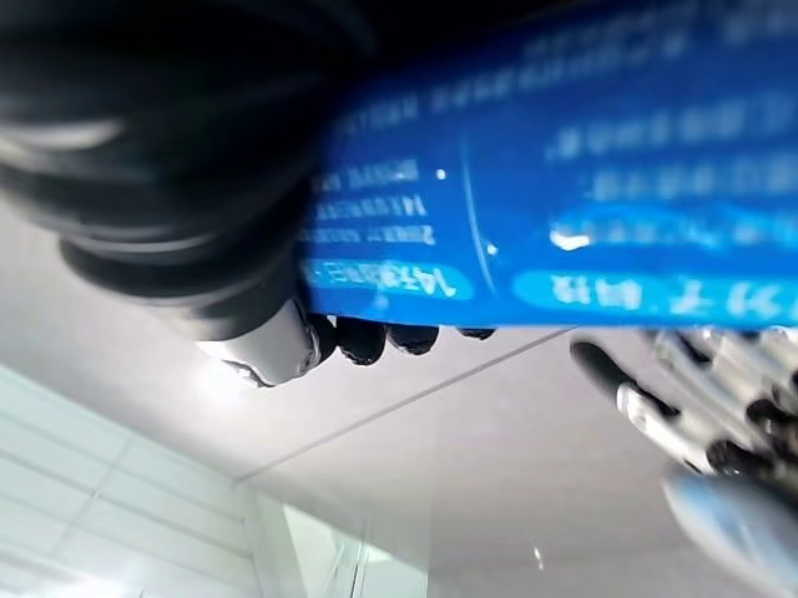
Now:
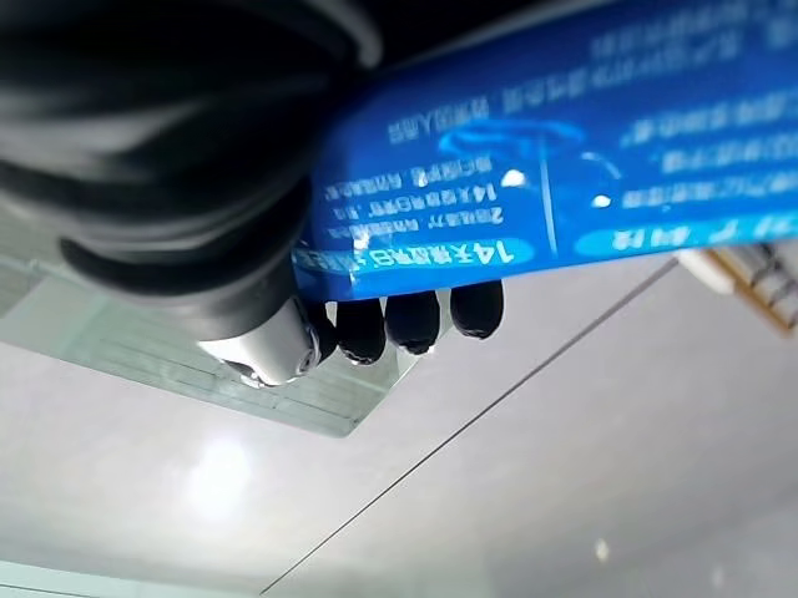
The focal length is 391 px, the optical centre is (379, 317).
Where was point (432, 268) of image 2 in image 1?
moved
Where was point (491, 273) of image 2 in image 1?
moved
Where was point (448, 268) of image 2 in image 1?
moved
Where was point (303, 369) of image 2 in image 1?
on the gripper
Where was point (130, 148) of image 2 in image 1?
on the gripper
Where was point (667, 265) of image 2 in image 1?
hidden
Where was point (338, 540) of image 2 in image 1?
[326, 448]
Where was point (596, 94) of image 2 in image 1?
on the gripper
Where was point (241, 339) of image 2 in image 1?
on the gripper
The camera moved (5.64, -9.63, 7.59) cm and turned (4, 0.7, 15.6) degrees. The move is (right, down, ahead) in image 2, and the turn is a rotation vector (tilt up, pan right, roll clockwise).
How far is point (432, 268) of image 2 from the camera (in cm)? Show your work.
Match in image 1: it moved, so can't triangulate
Estimated depth: about 10.2 cm
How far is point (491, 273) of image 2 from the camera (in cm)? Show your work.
Match in image 1: it moved, so can't triangulate
Estimated depth: about 9.7 cm
